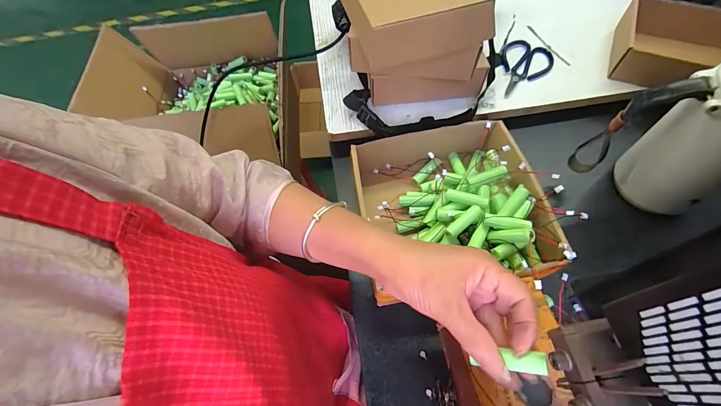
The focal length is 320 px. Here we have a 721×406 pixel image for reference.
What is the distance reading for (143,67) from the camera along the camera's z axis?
727mm

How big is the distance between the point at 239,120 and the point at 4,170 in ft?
1.435

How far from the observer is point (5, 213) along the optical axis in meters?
0.158

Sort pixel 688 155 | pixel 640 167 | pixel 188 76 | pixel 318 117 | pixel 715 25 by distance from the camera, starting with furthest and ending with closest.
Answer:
1. pixel 318 117
2. pixel 188 76
3. pixel 715 25
4. pixel 640 167
5. pixel 688 155

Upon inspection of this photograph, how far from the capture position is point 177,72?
0.790 metres

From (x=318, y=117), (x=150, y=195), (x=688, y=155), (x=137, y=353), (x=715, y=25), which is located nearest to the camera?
(x=137, y=353)

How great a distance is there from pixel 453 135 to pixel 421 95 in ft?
0.274

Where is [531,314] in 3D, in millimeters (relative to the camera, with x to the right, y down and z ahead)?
(114, 74, 215)

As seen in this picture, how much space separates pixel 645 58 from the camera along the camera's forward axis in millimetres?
452

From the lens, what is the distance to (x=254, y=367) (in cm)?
21.9

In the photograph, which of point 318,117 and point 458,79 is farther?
point 318,117

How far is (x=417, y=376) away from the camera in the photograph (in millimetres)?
343

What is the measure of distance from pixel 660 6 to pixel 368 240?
0.610 metres

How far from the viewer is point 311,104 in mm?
1629

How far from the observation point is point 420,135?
43.2 cm

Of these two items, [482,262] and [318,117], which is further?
[318,117]

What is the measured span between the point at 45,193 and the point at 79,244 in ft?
0.101

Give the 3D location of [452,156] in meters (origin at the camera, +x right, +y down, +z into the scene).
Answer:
(0.131, -0.066, 0.462)

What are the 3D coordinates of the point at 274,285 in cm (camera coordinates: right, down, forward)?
(-8.1, 7.8, 30.3)

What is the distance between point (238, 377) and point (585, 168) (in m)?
0.445

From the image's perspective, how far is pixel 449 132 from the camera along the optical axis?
43.4 centimetres

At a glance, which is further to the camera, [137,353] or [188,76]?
[188,76]
